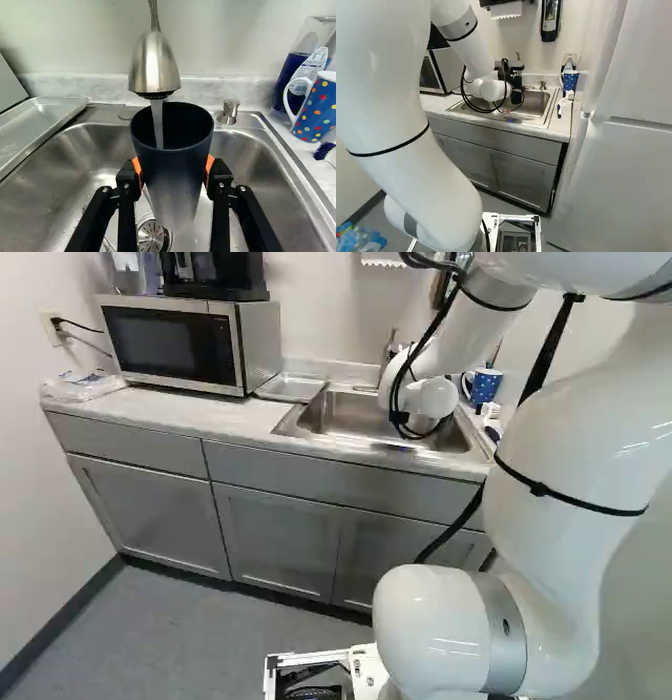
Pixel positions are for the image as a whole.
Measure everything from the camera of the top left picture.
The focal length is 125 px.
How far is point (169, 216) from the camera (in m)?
0.155
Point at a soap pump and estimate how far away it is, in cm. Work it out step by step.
Pixel: (229, 110)
Edge pixels: (225, 124), (230, 98)
Size in the image = sqrt((230 - 225)^2 + (124 - 98)^2) = 26 px
True size: about 6.9 cm
Depth = focal length * true size / size in the image = 125 * 6.9 / 26 = 33.2 cm
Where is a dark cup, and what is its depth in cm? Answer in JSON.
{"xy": [172, 178], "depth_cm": 11.0}
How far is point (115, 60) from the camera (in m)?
0.390
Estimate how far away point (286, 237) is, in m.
0.203
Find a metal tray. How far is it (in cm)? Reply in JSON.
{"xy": [37, 126], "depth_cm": 35.3}
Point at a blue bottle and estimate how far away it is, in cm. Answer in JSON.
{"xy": [286, 77], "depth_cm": 29.7}
